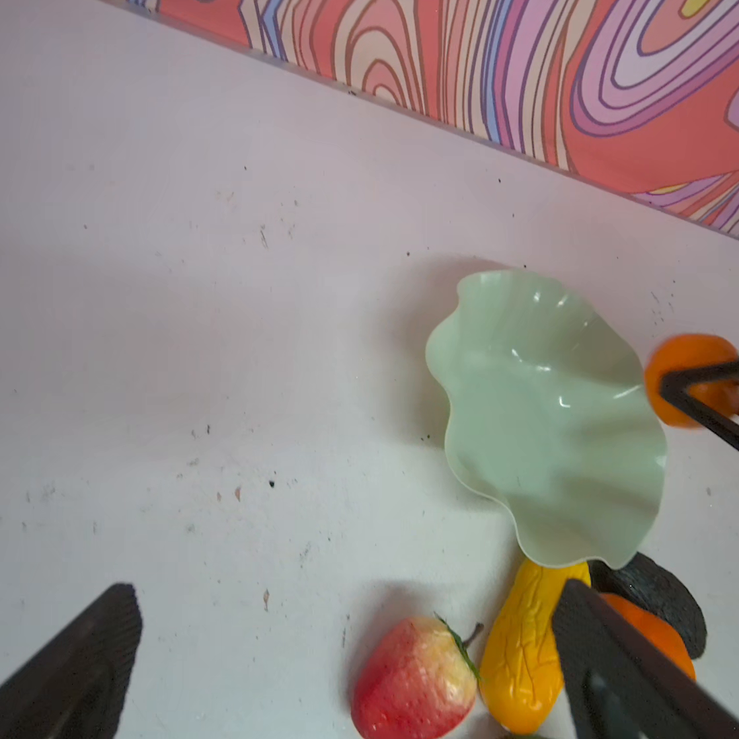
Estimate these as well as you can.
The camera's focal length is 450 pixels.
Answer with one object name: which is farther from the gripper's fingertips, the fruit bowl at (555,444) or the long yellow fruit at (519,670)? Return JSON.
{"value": "fruit bowl"}
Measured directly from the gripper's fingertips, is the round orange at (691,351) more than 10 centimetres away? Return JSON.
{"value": true}
